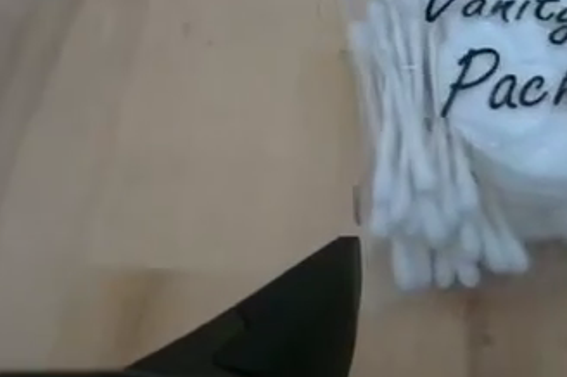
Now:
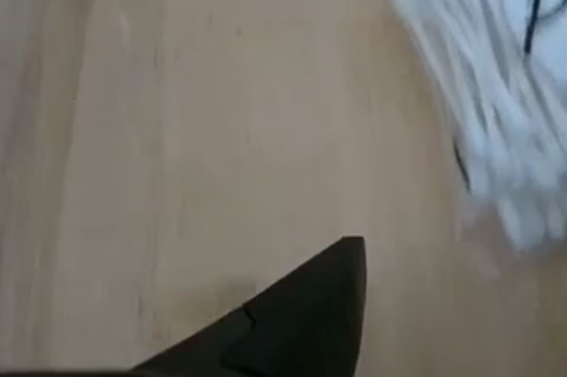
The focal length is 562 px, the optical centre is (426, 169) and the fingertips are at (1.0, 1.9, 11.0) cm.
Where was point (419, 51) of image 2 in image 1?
[361, 90]
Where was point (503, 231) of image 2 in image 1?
[392, 271]
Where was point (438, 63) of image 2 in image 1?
[373, 105]
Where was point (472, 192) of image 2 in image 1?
[370, 230]
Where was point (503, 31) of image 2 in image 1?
[435, 90]
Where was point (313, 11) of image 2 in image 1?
[281, 32]
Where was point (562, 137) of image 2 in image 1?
[460, 196]
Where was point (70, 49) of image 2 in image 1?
[55, 31]
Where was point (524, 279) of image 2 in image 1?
[406, 320]
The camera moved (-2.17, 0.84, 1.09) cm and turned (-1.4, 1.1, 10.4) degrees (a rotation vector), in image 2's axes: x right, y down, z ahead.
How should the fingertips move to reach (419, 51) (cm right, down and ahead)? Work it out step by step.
Same point in image 1: (361, 90)
Lens distortion: small
With the camera's turn undone = (361, 90) rotated by (1.4, -1.1, -10.4) degrees = (335, 90)
Shift in x = 335 - 419 = -84 px
Pixels from centre = 335 - 426 = -91 px
Depth = (focal length * move right - pixels from centre * move ahead) / shift = (562 * (-2.17) - (-91) * 1.09) / (-84) = (-1219.54 - (-99.19)) / (-84) = -1120.35 / (-84) = 13.3 cm
Right of the camera = (x - centre x) * depth / focal length = (419 - 426) * 13.3 / 562 = -0.2 cm
Down from the camera = (y - centre y) * depth / focal length = (51 - 169) * 13.3 / 562 = -2.8 cm
From the fingertips = (right, down, depth) - fingertips = (-0.2, -2.8, 13.3) - (1.0, 1.9, 11.0) = (-1.2, -4.7, 2.3) cm
Between the fingers? no
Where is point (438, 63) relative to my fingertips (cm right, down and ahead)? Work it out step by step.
Same point in image 1: (373, 105)
Lens distortion: small
With the camera's turn undone = (373, 105) rotated by (1.4, -1.1, -10.4) degrees = (350, 103)
Shift in x = 350 - 438 = -88 px
Pixels from centre = 350 - 426 = -76 px
Depth = (focal length * move right - pixels from centre * move ahead) / shift = (562 * (-2.17) - (-76) * 1.09) / (-88) = (-1219.54 - (-82.84)) / (-88) = -1136.7 / (-88) = 12.9 cm
Right of the camera = (x - centre x) * depth / focal length = (438 - 426) * 12.9 / 562 = 0.3 cm
Down from the camera = (y - centre y) * depth / focal length = (63 - 169) * 12.9 / 562 = -2.4 cm
From the fingertips = (right, down, depth) - fingertips = (0.3, -2.4, 12.9) - (1.0, 1.9, 11.0) = (-0.7, -4.3, 1.9) cm
Between the fingers? no
